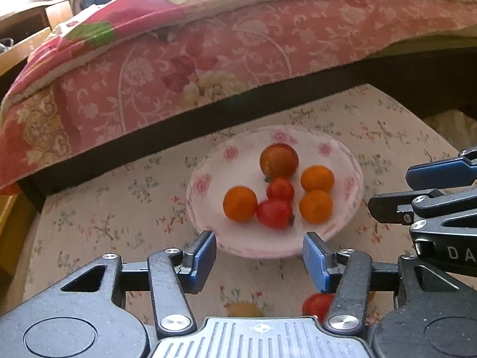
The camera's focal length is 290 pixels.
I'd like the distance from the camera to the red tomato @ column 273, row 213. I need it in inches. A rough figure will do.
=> 10 inches
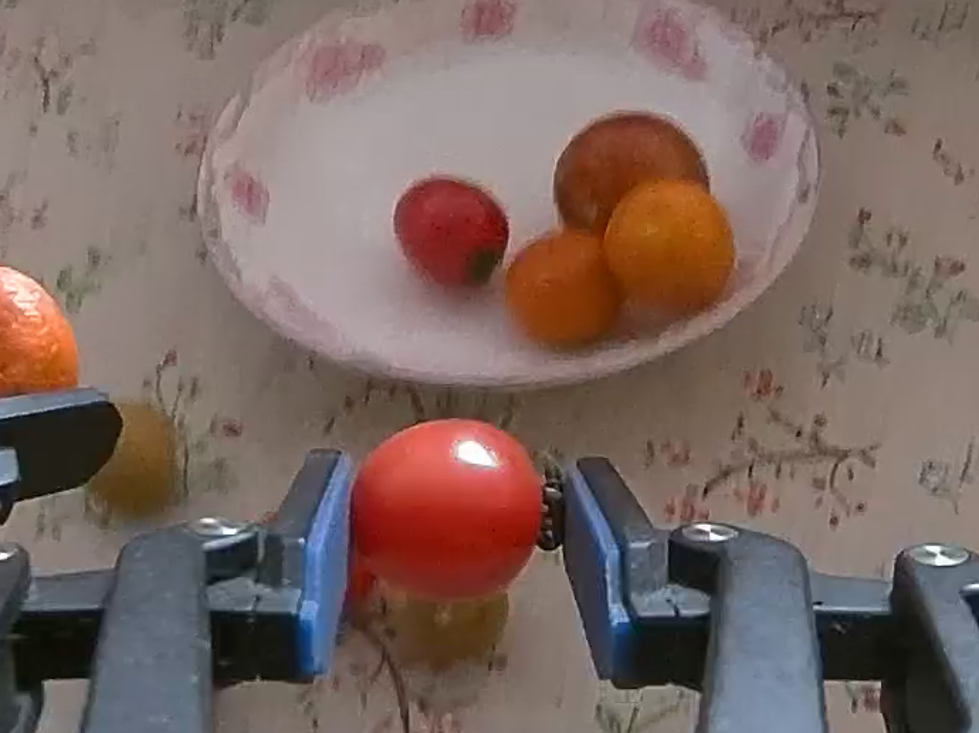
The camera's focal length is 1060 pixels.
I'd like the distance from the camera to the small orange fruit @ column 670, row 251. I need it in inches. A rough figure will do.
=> 10 inches
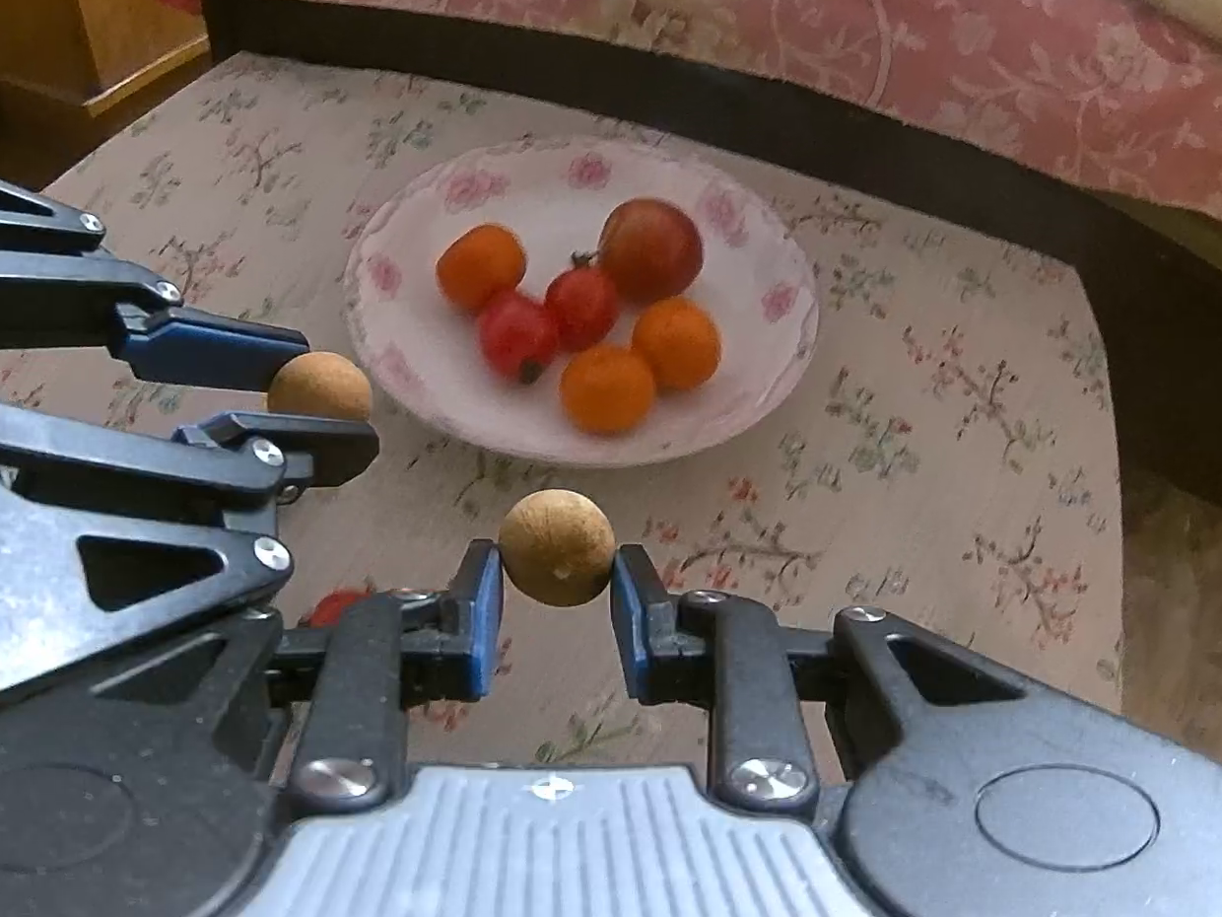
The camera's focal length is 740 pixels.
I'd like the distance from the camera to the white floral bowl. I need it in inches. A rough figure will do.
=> 13 inches
